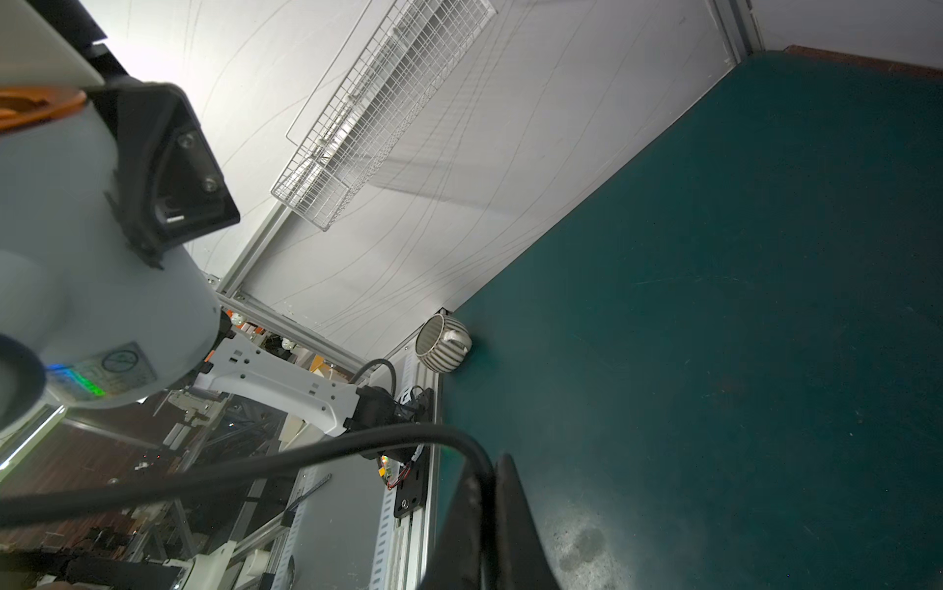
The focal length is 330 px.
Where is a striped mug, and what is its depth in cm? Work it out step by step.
Location: (443, 340)
Opposite edges: (426, 366), (457, 321)
Span in pixels = √((457 - 426)² + (366 - 321)²) = 55 px
Actual span ≈ 9.7 cm
Depth = focal length × actual span / span in pixels = 330 × 9.7 / 55 = 58.2 cm
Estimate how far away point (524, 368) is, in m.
0.51
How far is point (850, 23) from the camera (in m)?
0.38
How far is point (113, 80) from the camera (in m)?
0.14
